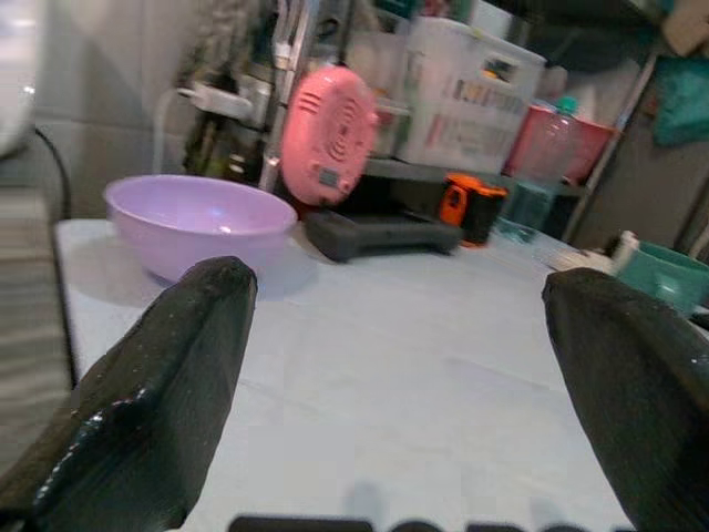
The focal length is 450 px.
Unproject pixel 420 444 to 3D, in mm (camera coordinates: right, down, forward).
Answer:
(38, 109, 258)

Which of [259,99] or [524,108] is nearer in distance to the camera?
[259,99]

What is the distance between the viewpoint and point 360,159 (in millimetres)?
547

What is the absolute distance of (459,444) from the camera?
266mm

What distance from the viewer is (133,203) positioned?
14.56 inches

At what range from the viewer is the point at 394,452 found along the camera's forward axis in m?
0.248

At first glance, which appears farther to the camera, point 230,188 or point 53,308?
point 230,188

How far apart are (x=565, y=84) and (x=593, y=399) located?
3.366ft

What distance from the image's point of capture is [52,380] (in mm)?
236

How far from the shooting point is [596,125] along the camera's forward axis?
80.9cm

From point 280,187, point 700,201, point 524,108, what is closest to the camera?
point 280,187

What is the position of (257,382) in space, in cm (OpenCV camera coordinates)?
(-6.0, 7.7, 27.5)

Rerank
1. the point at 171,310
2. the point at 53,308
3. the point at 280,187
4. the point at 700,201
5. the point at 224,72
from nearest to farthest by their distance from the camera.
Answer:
1. the point at 171,310
2. the point at 53,308
3. the point at 280,187
4. the point at 224,72
5. the point at 700,201

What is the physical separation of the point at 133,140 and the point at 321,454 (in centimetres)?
76.2

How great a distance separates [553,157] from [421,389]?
543 millimetres

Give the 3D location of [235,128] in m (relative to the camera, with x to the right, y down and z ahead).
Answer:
(-0.162, -0.175, 0.604)

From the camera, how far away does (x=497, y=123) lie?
70.8 centimetres

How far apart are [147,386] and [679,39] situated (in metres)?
1.075

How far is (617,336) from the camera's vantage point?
73 mm

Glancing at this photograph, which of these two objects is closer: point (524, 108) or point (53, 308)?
point (53, 308)

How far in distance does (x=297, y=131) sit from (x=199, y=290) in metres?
0.417

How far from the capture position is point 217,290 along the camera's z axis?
77 millimetres

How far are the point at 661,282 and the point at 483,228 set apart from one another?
0.264 meters
